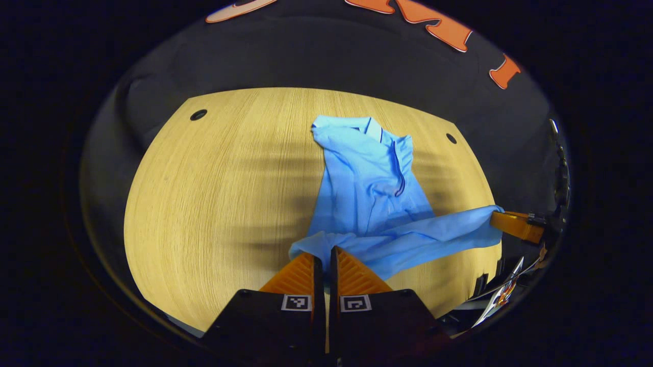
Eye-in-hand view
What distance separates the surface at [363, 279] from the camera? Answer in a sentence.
The distance from the camera to the surface at [363, 279] is 95 mm.
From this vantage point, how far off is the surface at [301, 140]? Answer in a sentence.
In camera coordinates, the surface at [301, 140] has a depth of 354 mm.
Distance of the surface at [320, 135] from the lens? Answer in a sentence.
The photo places the surface at [320, 135] at a depth of 350 mm.
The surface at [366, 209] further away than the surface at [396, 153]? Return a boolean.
False
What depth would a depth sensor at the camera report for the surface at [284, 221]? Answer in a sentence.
The surface at [284, 221] lies at roughly 255 mm from the camera.
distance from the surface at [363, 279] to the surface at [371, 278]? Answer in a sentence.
The surface at [363, 279] and the surface at [371, 278] sit about 5 mm from each other.
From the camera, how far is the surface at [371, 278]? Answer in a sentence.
From the viewpoint of this photo, the surface at [371, 278] is 95 mm away.
